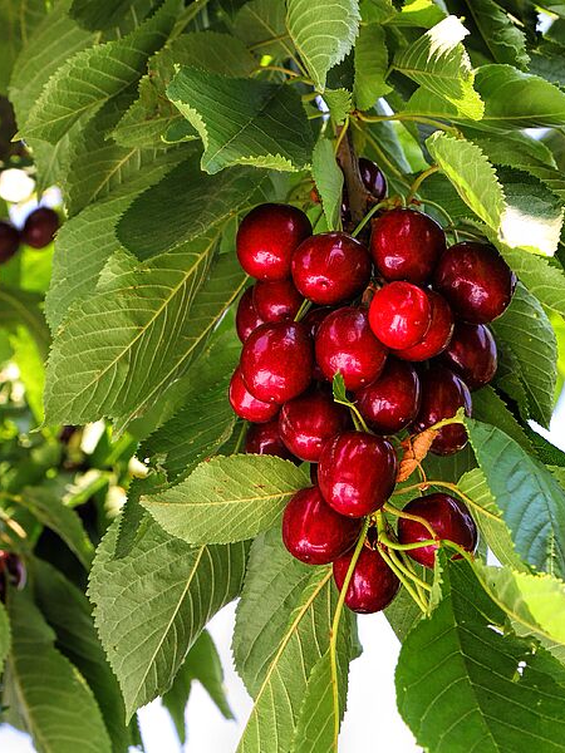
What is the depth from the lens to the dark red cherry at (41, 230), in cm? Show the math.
Edge pixels: (50, 208), (30, 248)
Real span across the line of sight: about 5.4 cm
Span in pixels = sqrt((50 - 30)^2 + (248 - 208)^2) = 45 px
Focal length: about 1020 px
Depth = focal length * real span / span in pixels = 1020 * 5.4 / 45 = 122.4 cm
